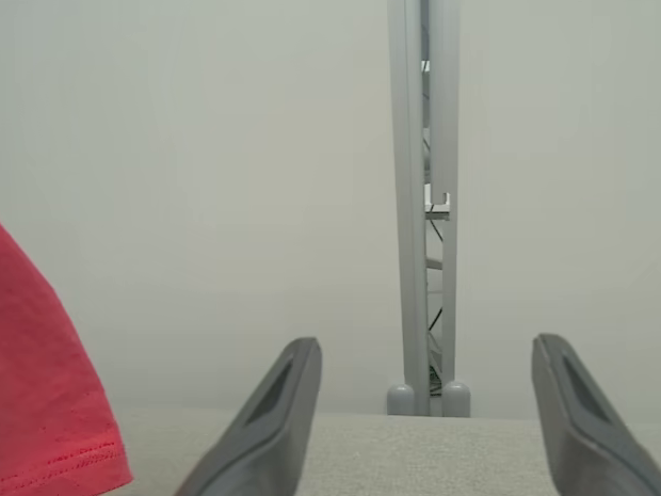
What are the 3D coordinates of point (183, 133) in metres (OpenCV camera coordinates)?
(-0.173, -0.136, 0.675)

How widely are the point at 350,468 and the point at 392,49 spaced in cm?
44.7

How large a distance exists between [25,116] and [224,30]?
0.276 m

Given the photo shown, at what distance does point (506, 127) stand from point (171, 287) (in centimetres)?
47.1

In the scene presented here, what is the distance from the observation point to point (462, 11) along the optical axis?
573mm

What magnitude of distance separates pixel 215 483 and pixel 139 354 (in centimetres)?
74.5

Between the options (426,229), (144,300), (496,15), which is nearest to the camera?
(496,15)

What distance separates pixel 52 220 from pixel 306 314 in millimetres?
345

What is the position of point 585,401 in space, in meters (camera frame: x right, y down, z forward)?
(0.042, 0.026, 0.082)

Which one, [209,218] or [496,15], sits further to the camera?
[209,218]

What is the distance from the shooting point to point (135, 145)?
0.692 meters

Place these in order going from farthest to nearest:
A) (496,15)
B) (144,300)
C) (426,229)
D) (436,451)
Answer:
(144,300) → (426,229) → (496,15) → (436,451)

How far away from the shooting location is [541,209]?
605 millimetres

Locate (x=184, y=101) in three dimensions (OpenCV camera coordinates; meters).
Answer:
(-0.169, -0.171, 0.664)

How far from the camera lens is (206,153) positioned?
0.675 meters

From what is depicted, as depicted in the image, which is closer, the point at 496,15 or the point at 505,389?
the point at 496,15

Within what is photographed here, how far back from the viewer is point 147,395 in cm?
78.3

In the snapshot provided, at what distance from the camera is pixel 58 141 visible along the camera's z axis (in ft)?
2.329

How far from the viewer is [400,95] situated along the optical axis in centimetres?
61.1

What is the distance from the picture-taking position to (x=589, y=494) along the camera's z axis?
0.238ft

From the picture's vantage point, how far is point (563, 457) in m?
0.078

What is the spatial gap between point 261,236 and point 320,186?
3.94 inches

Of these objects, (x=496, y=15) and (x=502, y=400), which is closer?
(x=496, y=15)
